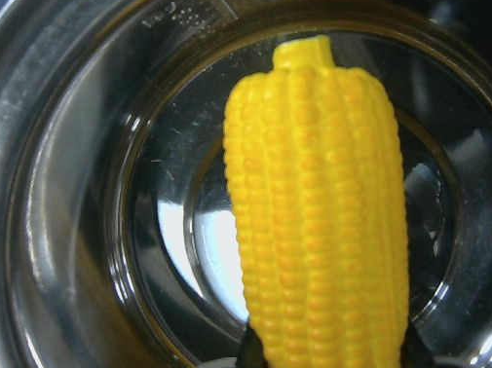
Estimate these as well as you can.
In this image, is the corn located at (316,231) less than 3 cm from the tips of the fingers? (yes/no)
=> No
